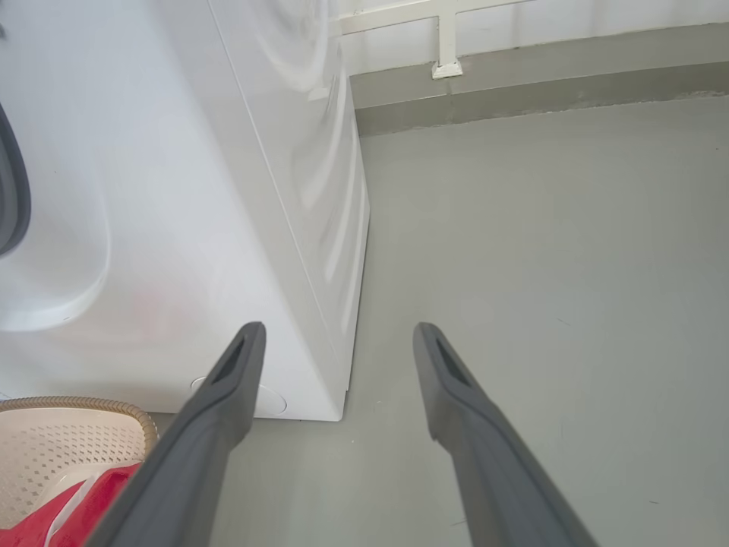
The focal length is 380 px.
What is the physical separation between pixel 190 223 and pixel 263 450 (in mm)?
314

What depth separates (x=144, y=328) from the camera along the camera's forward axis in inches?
11.94

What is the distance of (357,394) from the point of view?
45.3cm

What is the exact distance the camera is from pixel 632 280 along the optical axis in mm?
508

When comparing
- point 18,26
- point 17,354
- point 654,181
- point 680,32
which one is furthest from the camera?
point 680,32

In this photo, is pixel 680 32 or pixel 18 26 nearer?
pixel 18 26

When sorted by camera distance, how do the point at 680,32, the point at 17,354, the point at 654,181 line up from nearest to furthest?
the point at 17,354 < the point at 654,181 < the point at 680,32

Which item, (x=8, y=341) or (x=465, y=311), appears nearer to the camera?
(x=8, y=341)

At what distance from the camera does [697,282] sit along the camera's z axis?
0.489 metres

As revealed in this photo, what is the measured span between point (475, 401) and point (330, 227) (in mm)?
321

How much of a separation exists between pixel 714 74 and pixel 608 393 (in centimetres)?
74.5

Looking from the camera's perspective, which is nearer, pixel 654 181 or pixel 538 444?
pixel 538 444

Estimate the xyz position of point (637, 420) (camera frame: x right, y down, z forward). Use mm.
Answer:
(269, 146, 390)

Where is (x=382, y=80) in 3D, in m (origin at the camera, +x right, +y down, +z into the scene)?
(0.042, -0.467, 0.908)

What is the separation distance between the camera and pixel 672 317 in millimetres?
463

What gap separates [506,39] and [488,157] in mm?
383

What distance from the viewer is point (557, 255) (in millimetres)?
555

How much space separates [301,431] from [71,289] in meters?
0.283

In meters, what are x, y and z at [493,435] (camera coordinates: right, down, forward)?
(0.023, 0.029, 0.069)

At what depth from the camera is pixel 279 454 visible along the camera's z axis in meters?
0.416

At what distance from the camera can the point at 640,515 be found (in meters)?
0.335

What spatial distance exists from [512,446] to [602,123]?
0.886m

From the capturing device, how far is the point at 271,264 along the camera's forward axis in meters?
0.239
